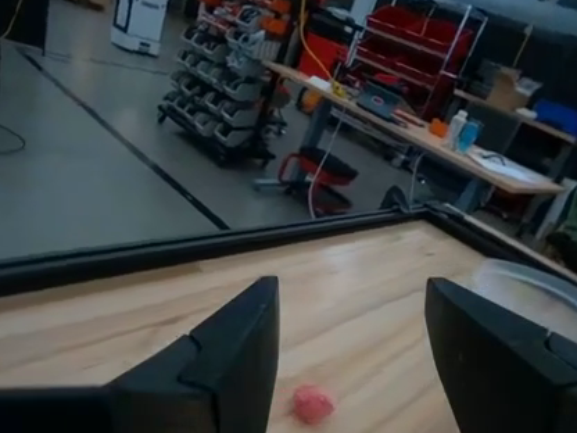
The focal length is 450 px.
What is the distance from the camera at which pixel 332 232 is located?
60.4 centimetres

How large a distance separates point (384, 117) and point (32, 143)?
1.974 meters

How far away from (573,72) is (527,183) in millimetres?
2268

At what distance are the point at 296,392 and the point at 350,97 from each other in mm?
2360

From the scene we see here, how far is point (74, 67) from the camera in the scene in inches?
172.71

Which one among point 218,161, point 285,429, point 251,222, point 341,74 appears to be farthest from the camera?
point 218,161

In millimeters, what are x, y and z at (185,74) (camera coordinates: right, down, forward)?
(-792, -1098, 3532)

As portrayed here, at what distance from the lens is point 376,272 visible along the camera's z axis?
0.543 meters

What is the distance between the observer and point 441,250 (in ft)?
2.241

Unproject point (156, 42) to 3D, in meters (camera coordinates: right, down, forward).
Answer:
(-1.517, -2.005, 5.280)

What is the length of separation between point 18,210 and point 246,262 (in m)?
1.901

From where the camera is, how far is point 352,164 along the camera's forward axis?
3909 mm

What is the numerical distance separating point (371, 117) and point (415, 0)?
285.6 cm

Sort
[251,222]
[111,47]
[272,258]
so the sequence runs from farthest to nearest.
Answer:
[111,47], [251,222], [272,258]

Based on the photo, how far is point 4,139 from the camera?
8.415 ft

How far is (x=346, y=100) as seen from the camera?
8.025 feet

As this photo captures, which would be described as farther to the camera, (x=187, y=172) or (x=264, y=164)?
(x=264, y=164)

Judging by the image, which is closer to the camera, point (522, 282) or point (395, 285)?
point (395, 285)

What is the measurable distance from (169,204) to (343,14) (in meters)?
1.863

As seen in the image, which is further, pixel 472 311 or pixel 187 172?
pixel 187 172

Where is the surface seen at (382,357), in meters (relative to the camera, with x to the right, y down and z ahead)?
(0.084, 0.125, 0.393)

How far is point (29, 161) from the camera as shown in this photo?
2.427m

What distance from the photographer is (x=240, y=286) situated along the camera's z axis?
1.396 feet
